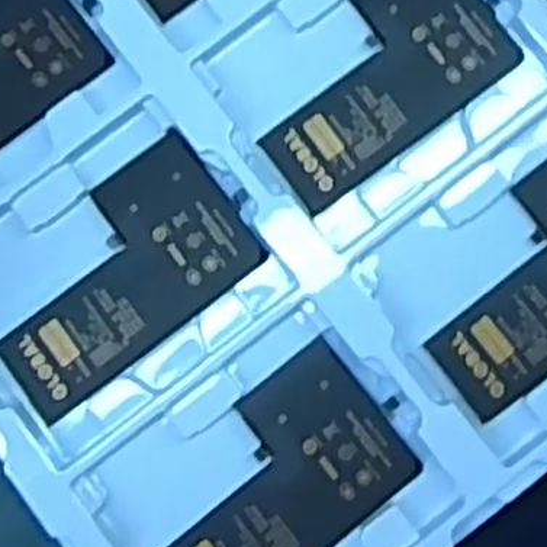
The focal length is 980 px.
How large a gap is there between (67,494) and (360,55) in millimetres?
207

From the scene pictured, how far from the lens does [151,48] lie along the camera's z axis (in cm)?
39.0

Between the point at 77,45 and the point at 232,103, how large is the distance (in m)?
0.068

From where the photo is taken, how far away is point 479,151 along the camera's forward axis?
0.392 metres

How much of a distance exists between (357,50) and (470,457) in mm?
166

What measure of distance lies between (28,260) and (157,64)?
0.307 ft

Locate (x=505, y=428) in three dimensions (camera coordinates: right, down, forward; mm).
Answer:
(89, 59, 384)

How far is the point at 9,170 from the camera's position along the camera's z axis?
1.283ft

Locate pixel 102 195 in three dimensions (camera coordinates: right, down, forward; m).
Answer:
(-0.069, -0.032, 0.392)

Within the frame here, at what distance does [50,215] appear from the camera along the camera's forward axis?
0.391 meters

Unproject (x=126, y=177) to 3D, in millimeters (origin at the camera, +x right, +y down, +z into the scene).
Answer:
(-59, -39, 392)

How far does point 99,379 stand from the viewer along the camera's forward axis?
1.273 ft

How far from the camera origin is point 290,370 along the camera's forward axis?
0.389 meters

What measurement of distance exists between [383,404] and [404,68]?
134mm

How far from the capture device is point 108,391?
388 mm

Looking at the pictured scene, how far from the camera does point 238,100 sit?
1.287ft

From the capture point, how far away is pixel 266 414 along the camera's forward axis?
388mm

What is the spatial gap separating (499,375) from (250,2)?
17.8 cm
